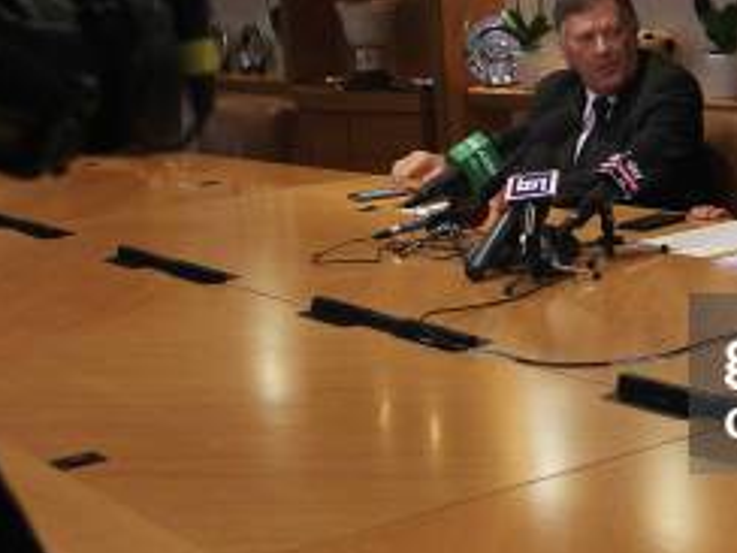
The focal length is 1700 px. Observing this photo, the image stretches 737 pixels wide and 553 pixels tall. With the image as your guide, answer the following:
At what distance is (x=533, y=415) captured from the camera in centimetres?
203

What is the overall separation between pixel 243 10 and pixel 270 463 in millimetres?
6586

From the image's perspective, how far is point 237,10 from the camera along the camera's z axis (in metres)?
8.40

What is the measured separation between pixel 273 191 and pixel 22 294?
113 centimetres

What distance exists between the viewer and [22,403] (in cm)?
232

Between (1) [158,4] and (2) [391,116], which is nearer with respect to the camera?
(1) [158,4]

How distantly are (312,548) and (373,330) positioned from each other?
37.2 inches

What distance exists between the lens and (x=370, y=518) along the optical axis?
1.72 meters

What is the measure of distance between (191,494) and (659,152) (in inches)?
80.3

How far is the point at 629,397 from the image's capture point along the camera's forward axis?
2.06 metres

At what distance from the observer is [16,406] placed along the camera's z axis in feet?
7.57

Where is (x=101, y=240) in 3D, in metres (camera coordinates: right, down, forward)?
(-0.56, -0.08, 3.64)

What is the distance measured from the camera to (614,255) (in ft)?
9.55

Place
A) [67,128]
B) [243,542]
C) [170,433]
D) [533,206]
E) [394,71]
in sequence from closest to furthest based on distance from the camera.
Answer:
[67,128]
[243,542]
[170,433]
[533,206]
[394,71]

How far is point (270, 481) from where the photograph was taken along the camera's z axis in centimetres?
188

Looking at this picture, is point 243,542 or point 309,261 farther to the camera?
point 309,261

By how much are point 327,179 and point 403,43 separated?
9.60 ft

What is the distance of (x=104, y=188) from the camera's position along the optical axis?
4413 mm

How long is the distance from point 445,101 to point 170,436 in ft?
14.4

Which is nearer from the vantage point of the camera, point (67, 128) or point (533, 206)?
point (67, 128)

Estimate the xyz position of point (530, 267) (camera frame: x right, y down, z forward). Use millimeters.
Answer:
(263, -14, 2770)

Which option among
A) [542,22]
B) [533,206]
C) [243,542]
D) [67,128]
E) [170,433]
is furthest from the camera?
[542,22]

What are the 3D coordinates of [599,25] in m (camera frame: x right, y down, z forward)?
(0.52, -0.56, 3.79)
